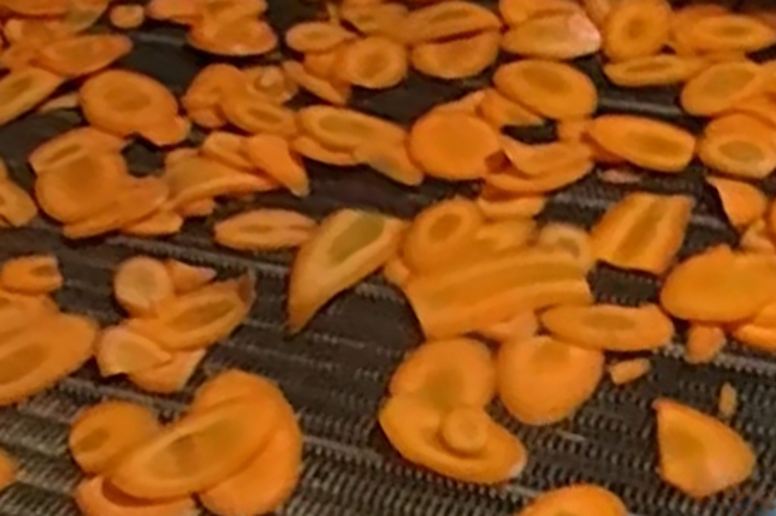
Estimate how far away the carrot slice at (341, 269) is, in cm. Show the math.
Endpoints: (286, 315), (404, 225)
True span: about 8.4 cm
Span in the image = sqrt((404 - 286)^2 + (315 - 225)^2) = 148 px
Focal length: about 1230 px
Depth = focal length * true span / span in the image = 1230 * 8.4 / 148 = 69.8 cm
